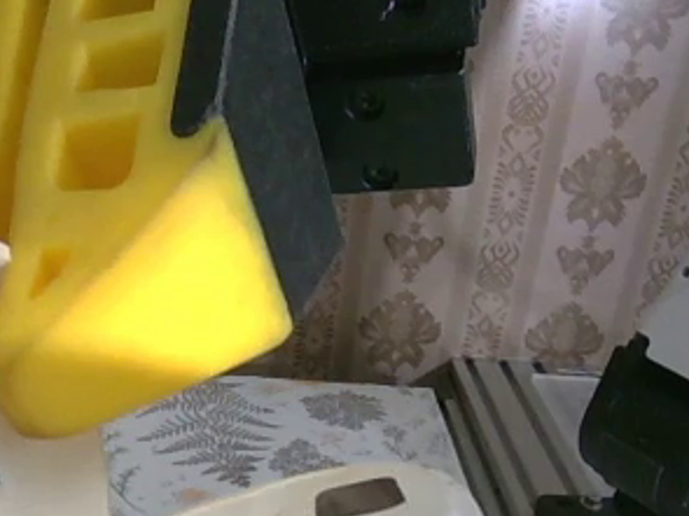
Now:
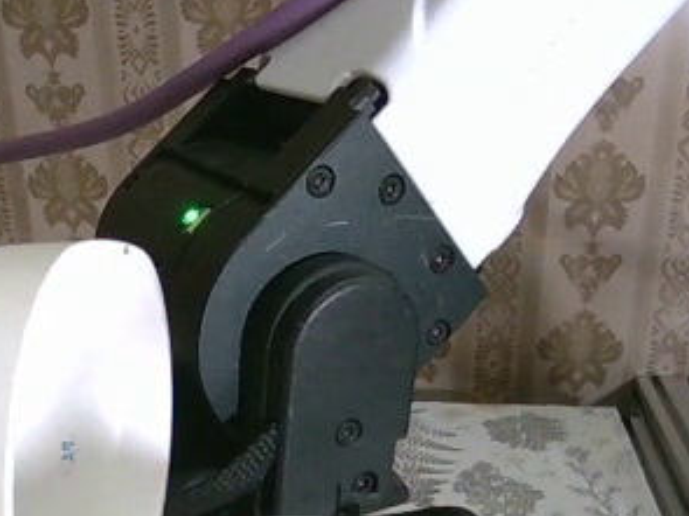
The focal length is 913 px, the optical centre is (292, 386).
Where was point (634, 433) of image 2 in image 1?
[448, 414]
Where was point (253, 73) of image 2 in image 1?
moved
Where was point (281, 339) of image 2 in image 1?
moved
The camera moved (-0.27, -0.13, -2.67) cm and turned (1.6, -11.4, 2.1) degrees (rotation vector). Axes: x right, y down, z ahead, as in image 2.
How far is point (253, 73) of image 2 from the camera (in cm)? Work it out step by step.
Same point in image 1: it moved, so can't triangulate
Estimated depth ≈ 22.2 cm
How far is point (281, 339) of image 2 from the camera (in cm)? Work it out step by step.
Same point in image 1: it moved, so can't triangulate
Estimated depth ≈ 17.9 cm
